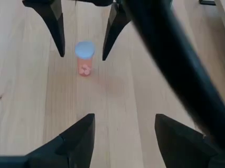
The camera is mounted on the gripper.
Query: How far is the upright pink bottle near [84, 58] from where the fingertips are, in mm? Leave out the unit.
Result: 144
